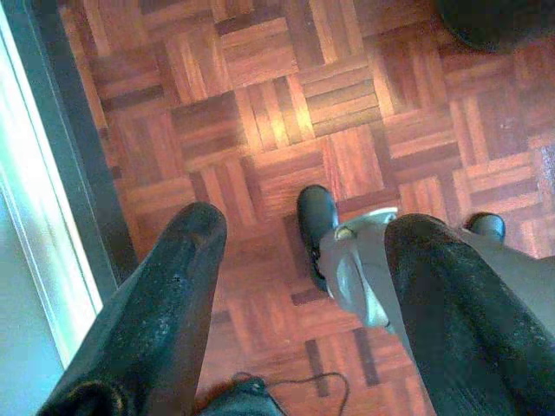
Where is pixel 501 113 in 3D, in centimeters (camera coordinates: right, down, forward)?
(41.3, -17.3, 63.9)

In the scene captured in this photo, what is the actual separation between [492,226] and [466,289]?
2.228 feet

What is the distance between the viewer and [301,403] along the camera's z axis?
69.8 centimetres

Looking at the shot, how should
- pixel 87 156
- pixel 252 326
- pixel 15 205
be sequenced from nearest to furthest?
1. pixel 15 205
2. pixel 87 156
3. pixel 252 326

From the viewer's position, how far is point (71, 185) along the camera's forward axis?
57.0cm

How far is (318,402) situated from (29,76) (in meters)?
0.772

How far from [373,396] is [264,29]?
2.394ft

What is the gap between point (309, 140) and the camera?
0.649 metres

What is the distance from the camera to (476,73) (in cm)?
63.3

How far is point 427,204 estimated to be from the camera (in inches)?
25.83

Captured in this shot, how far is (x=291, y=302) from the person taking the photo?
2.229 feet

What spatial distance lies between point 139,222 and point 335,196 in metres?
0.377

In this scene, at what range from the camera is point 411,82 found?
636 mm

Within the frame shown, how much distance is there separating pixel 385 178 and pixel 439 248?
1.976 ft

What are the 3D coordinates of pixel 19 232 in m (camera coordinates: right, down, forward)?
(-0.390, 0.039, 0.532)

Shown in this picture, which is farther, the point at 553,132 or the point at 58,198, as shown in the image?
the point at 553,132

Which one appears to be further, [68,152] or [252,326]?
[252,326]

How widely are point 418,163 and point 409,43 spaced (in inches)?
8.50

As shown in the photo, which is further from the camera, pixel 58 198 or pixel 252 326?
pixel 252 326

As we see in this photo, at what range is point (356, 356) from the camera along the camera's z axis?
0.683 metres

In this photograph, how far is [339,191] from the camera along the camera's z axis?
656mm

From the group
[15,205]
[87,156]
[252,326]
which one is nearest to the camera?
[15,205]

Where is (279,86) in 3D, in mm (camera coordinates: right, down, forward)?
(5, -221, 641)
